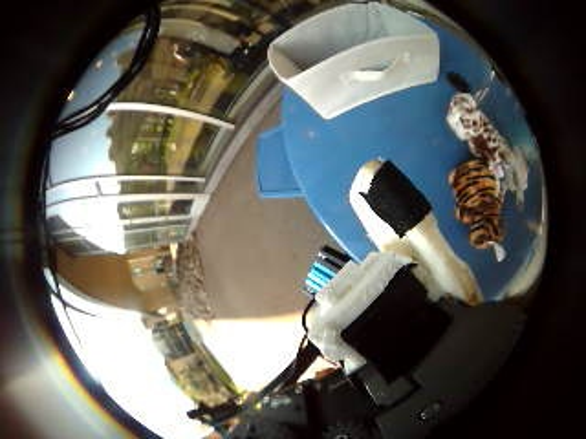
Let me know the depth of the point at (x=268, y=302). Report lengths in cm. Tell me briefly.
Relative to the camera, the point at (x=268, y=302) sits at a depth of 165.7 centimetres.
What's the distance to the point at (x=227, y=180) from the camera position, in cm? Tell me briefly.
The point at (x=227, y=180) lies at roughly 206.5 centimetres from the camera.
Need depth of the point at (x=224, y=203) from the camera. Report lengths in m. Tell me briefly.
In camera coordinates, the point at (x=224, y=203) has a depth of 2.166 metres.
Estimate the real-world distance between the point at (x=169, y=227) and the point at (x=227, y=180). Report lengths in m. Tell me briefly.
The distance of the point at (x=169, y=227) from the point at (x=227, y=180) is about 2.347 metres.
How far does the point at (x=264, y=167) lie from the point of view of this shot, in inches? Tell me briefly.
Looking through the camera, the point at (x=264, y=167) is about 35.5 inches away.
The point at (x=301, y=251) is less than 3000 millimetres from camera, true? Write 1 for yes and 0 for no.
1
